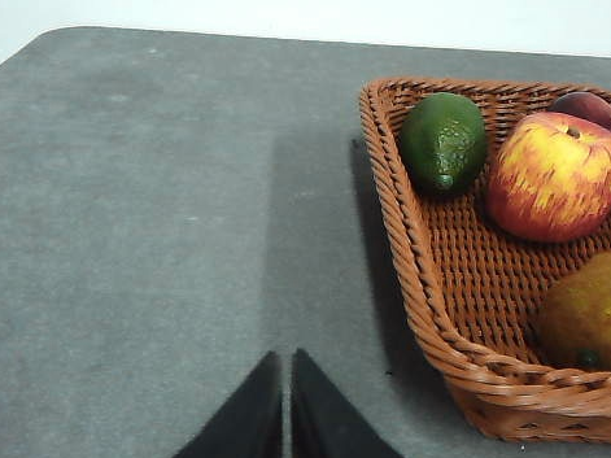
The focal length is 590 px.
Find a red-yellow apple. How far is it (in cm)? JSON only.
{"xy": [557, 174], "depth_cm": 31.1}
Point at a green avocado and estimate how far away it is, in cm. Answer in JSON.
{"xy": [443, 142], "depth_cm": 35.8}
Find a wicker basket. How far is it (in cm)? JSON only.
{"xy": [433, 291], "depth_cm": 22.9}
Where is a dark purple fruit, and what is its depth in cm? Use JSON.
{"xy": [589, 109], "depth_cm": 36.7}
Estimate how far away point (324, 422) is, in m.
0.09
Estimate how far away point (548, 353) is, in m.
0.26
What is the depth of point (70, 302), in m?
0.30
